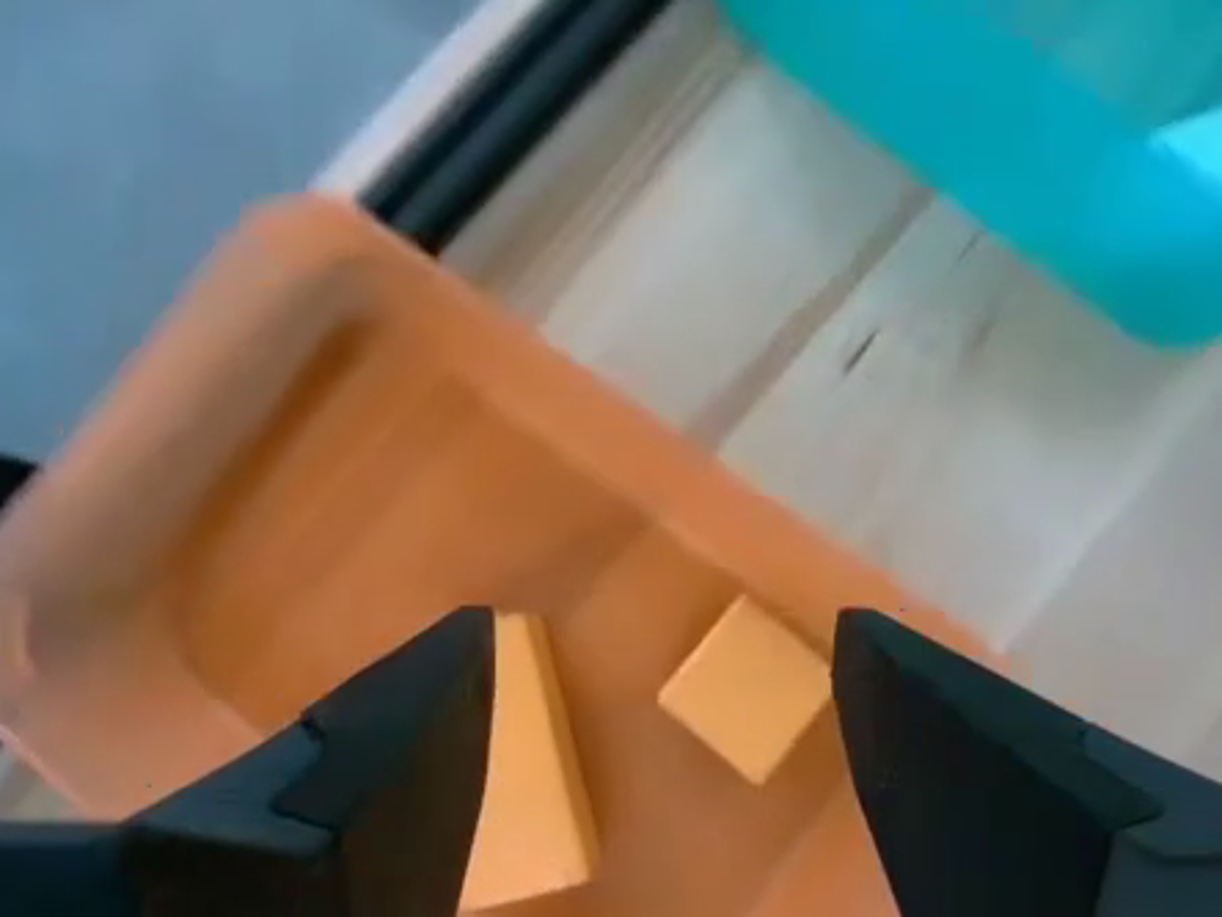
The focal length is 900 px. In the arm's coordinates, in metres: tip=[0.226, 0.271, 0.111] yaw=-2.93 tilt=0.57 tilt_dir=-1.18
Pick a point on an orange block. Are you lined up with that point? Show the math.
Orange block: at (747, 692)
Going straight down, the gripper lands at: (692, 668)
Error right in the image ≈ 0.012 m
Error up in the image ≈ -0.006 m
Image right, in the arm's axes = (cos(yaw), sin(yaw)) = (cos(-2.93), sin(-2.93)) = (-0.978, -0.210)
Image up, in the arm's axes = (-sin(yaw), cos(yaw)) = (0.210, -0.978)
Move = error right × image right + error up × image up = 0.012 × (-0.978, -0.210) + (-0.006) × (0.210, -0.978) = (-0.013, 0.003) m
Target = tip + move = (0.226, 0.271) + (-0.013, 0.003) = (0.213, 0.274) m
Distance to move = √((-0.013)² + 0.003²) = 0.013 m
Lined up (within 0.02 m)? 0.013 < 0.02, so yes
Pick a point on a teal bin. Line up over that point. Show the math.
Teal bin: at (1083, 133)
Going straight down, the gripper lands at: (692, 668)
Error right in the image ≈ 0.084 m
Error up in the image ≈ 0.105 m
Image right, in the arm's axes = (cos(yaw), sin(yaw)) = (cos(-2.93), sin(-2.93)) = (-0.978, -0.210)
Image up, in the arm's axes = (-sin(yaw), cos(yaw)) = (0.210, -0.978)
Move = error right × image right + error up × image up = 0.084 × (-0.978, -0.210) + 0.105 × (0.210, -0.978) = (-0.060, -0.120) m
Target = tip + move = (0.226, 0.271) + (-0.060, -0.120) = (0.166, 0.151) m
Distance to move = √((-0.060)² + (-0.120)²) = 0.134 m
Lined up to begin with (within 0.02 m)? 0.134 ≥ 0.02, so no
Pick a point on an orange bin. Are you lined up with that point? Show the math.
Orange bin: at (350, 464)
Going straight down, the gripper lands at: (692, 668)
Error right in the image ≈ -0.090 m
Error up in the image ≈ 0.055 m
Image right, in the arm's axes = (cos(yaw), sin(yaw)) = (cos(-2.93), sin(-2.93)) = (-0.978, -0.210)
Image up, in the arm's axes = (-sin(yaw), cos(yaw)) = (0.210, -0.978)
Move = error right × image right + error up × image up = -0.090 × (-0.978, -0.210) + 0.055 × (0.210, -0.978) = (0.100, -0.035) m
Target = tip + move = (0.226, 0.271) + (0.100, -0.035) = (0.326, 0.236) m
Distance to move = √(0.100² + (-0.035)²) = 0.106 m
Lined up (within 0.02 m)? 0.106 ≥ 0.02, so no
